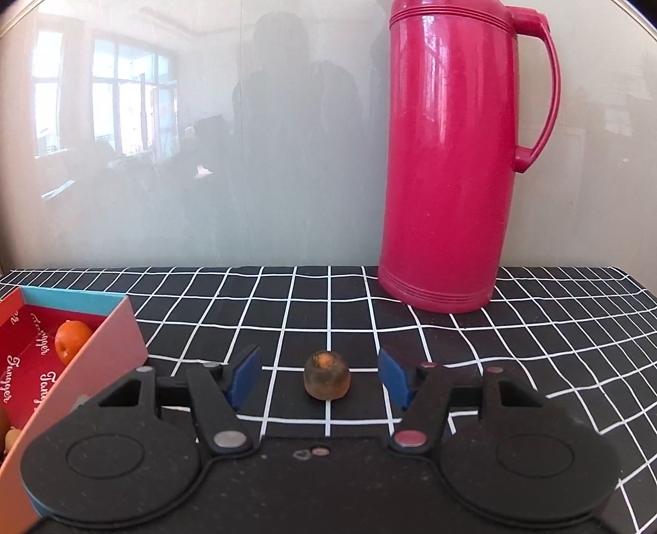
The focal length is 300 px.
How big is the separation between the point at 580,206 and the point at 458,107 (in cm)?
32.0

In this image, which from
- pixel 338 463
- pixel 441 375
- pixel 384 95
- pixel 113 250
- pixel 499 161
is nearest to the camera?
pixel 338 463

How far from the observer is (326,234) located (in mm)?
381

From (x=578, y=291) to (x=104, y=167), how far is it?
68.4 centimetres

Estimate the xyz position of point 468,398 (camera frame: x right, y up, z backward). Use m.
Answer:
(0.044, -0.036, -0.080)

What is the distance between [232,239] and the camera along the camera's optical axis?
38.7cm

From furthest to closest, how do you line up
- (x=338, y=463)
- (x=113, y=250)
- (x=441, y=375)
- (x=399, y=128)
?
(x=113, y=250), (x=399, y=128), (x=441, y=375), (x=338, y=463)

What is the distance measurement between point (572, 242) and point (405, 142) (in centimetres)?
35.3

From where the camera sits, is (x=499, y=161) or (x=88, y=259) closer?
(x=499, y=161)

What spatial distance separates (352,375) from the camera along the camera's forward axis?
0.211 m

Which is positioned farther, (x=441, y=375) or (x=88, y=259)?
(x=88, y=259)

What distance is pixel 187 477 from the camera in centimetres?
4.3

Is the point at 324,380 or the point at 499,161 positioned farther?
the point at 499,161

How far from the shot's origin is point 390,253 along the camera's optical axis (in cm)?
30.5

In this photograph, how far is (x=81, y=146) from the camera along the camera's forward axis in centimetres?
32.0

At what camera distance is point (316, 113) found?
0.317 meters

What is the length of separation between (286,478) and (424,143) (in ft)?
0.840

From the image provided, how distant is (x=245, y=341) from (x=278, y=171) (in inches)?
8.21

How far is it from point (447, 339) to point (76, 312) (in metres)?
0.323

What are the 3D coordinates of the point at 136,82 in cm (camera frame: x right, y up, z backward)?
(-24.9, 26.1, -28.7)

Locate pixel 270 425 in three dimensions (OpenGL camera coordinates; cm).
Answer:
(-3.2, -9.0, -17.1)

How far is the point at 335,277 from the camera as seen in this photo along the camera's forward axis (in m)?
0.341

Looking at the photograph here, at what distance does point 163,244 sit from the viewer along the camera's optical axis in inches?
15.38
